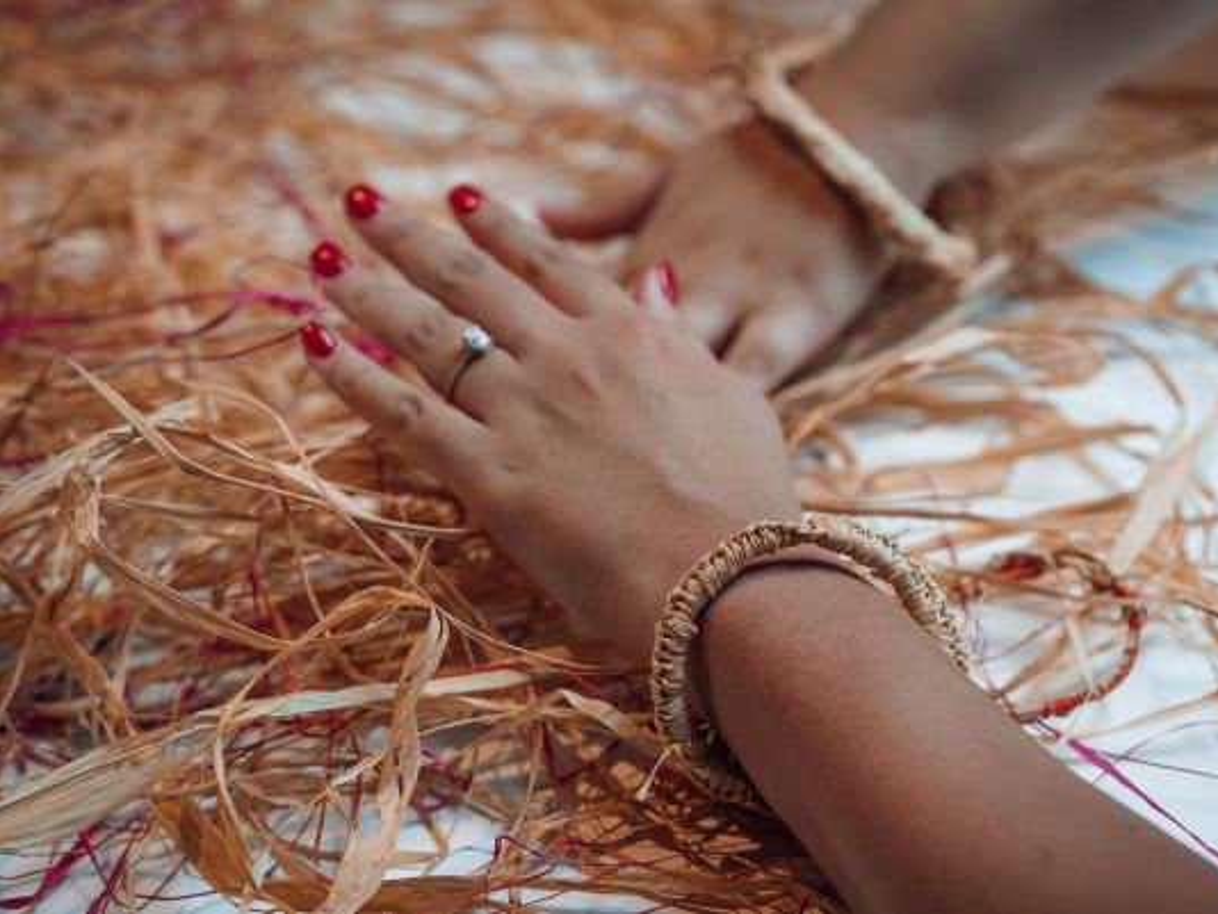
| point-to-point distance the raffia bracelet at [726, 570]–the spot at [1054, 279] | 26 centimeters |
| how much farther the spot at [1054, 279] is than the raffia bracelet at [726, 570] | 21 centimeters |
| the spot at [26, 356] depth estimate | 65 centimeters |
